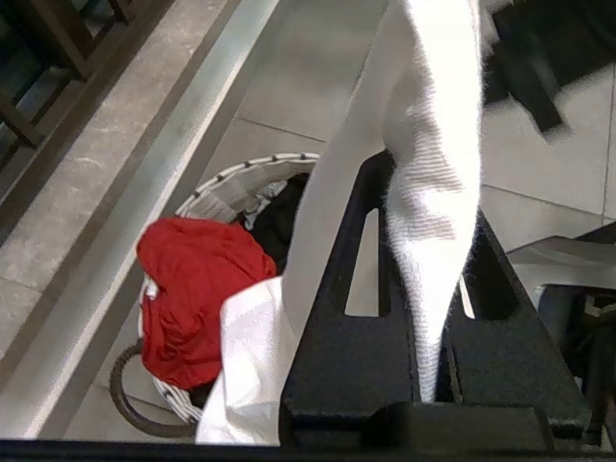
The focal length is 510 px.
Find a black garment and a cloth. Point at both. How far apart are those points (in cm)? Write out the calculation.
Black garment: pixel (273, 222), depth ≈ 68.5 cm
Cloth: pixel (203, 260), depth ≈ 62.4 cm
Gap across the image ≈ 8.6 cm
Depth gap = 68.5 − 62.4 = 6.1 cm
Straight-line distance = √(gap across the image² + depth gap²) = √(8.6² + 6.1²) = 10.5 cm
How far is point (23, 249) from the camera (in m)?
0.718
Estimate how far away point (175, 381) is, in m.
0.613
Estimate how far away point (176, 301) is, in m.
0.613
